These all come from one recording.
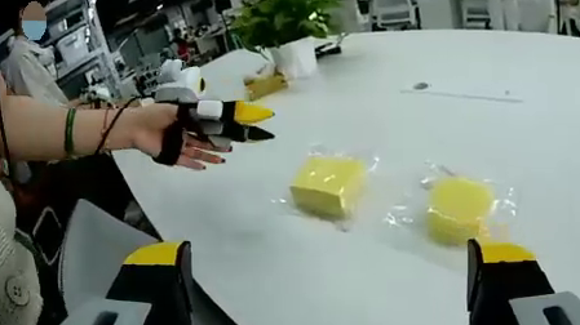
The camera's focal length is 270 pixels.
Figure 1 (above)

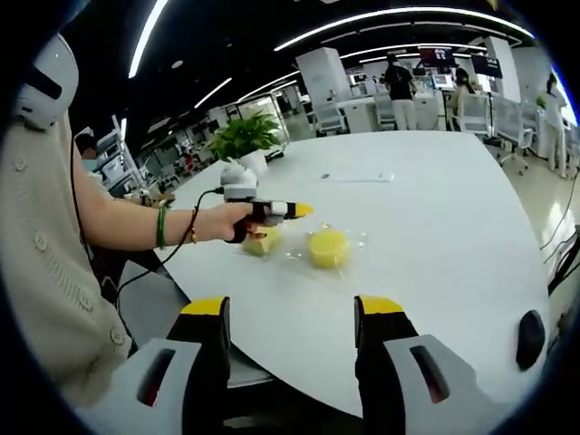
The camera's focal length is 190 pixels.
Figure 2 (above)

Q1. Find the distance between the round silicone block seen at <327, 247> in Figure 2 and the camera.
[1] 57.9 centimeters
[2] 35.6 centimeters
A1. 2

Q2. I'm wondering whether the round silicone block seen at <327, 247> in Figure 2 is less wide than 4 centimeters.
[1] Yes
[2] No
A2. 2

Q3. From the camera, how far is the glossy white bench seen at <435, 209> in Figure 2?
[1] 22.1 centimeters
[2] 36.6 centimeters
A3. 2

